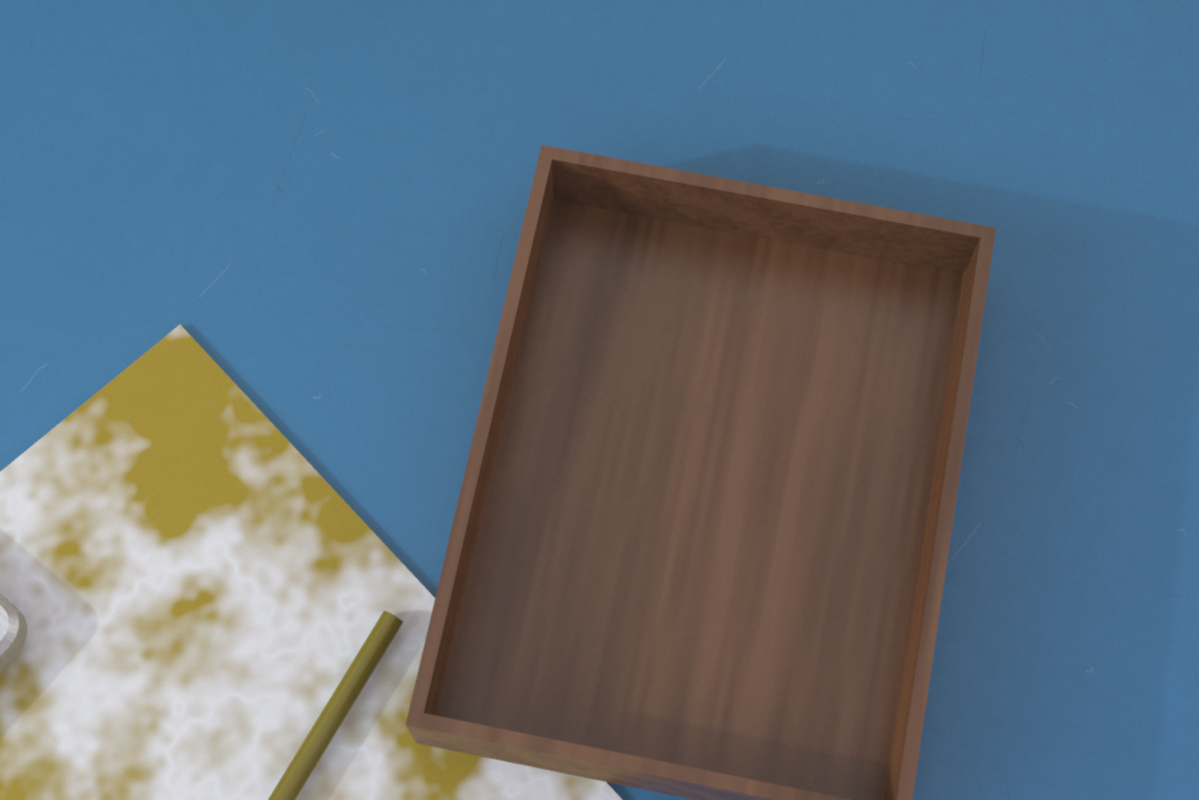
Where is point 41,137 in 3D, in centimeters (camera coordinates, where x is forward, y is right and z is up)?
(55.9, -16.2, 7.6)

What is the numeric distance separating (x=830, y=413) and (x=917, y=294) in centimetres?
4.4

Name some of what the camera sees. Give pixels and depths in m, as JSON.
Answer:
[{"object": "tray", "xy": [708, 489], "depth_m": 0.520}]

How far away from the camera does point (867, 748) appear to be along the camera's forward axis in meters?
0.50

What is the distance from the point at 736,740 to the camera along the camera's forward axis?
49.8 cm

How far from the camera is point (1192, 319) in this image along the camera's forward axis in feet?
1.77

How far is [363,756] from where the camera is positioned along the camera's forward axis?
0.50 meters

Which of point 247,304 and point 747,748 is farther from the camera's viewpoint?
point 247,304

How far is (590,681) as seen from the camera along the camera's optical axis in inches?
19.79

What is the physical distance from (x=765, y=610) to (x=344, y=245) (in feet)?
0.52

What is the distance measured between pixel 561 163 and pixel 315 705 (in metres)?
0.16

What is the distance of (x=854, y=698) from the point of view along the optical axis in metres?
0.50

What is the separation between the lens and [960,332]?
1.706 feet

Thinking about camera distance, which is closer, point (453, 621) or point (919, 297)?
point (453, 621)

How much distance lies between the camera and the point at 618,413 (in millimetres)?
527

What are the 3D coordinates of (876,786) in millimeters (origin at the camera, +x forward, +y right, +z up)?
(494, 71, -99)

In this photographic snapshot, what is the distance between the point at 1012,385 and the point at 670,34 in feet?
0.47
